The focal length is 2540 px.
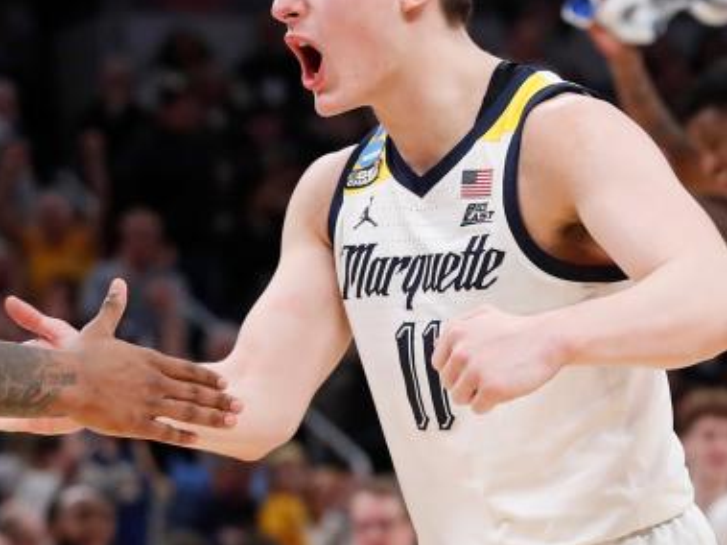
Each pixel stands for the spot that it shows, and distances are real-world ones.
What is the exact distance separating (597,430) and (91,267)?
38.7 feet

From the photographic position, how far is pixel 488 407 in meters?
4.09

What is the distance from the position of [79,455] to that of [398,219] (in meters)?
9.55

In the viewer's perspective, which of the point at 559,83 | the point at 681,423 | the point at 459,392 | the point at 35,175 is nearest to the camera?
the point at 459,392

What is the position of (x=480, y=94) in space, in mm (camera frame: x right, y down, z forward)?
(220, -334, 4838)

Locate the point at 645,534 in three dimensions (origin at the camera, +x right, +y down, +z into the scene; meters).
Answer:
(0.52, 0.48, 4.72)

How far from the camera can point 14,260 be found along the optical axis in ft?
52.8

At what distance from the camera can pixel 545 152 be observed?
181 inches

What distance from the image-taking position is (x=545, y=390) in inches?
184

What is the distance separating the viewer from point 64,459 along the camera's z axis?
14121mm

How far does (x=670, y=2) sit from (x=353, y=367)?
8207 mm

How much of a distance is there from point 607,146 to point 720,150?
4438 mm

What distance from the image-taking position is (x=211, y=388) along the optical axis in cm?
441

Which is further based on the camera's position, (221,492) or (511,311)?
(221,492)

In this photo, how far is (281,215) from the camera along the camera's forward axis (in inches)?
716

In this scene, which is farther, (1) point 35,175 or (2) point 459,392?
(1) point 35,175

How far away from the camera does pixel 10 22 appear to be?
19748 mm

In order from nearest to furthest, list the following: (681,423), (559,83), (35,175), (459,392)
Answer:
1. (459,392)
2. (559,83)
3. (681,423)
4. (35,175)

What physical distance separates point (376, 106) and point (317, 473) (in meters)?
10.1

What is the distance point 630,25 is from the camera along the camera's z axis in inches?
325

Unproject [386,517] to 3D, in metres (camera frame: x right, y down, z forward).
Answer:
(0.10, 1.04, 10.79)

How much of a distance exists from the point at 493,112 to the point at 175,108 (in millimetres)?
13559
